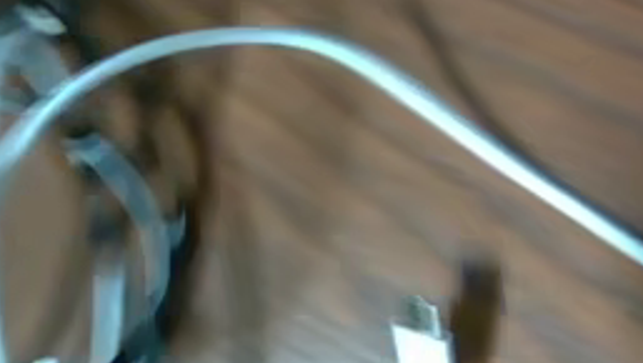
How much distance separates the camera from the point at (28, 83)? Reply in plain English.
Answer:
It's about 22.9 cm away.
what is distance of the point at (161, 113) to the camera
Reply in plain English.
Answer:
Approximately 21.0 cm.
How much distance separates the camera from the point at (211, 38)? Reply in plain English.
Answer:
The camera is 20.7 cm from the point at (211, 38).
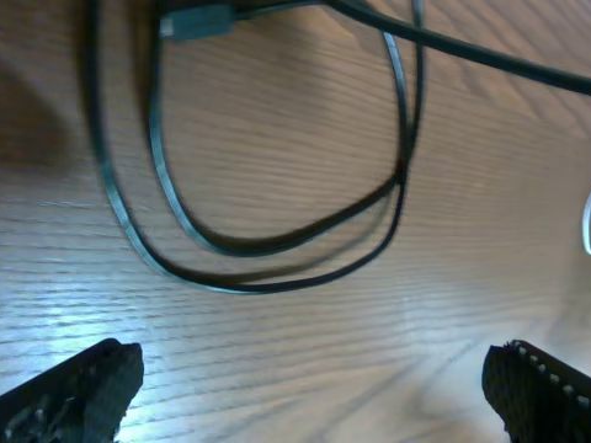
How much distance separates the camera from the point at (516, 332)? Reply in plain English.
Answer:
It's about 37.3 cm away.
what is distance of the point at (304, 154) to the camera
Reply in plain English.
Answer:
Approximately 17.7 cm.
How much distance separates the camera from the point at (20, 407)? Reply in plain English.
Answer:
The camera is 6.5 cm from the point at (20, 407).
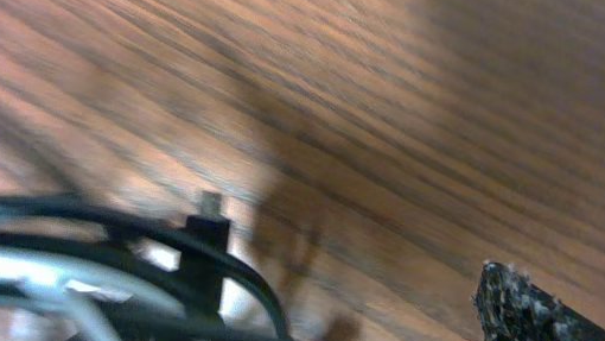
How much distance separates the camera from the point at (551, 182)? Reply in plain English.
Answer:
It's about 13.1 cm away.
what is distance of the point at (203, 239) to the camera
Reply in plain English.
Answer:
Approximately 13.2 cm.
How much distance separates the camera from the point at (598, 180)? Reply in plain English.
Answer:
The camera is 13.0 cm from the point at (598, 180).
